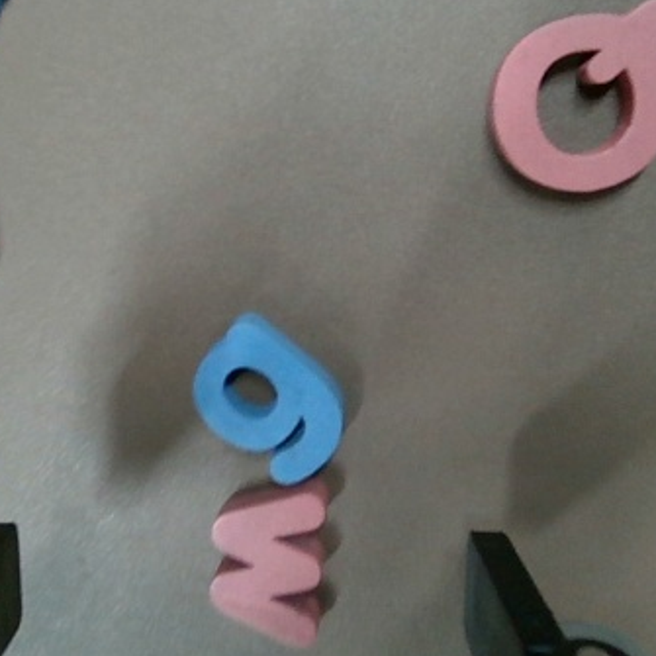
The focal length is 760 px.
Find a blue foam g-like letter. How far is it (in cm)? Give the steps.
Position in the image: (296, 427)
Endpoints: (210, 350), (333, 453)
Apparent size = √((333 - 210)² + (453 - 350)²) = 160 px
True size ≈ 3.3 cm
Depth = focal length · true size / apparent size = 760 · 3.3 / 160 = 15.7 cm
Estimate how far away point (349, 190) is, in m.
0.15
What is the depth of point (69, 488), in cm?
17.3
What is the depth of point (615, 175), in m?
0.14
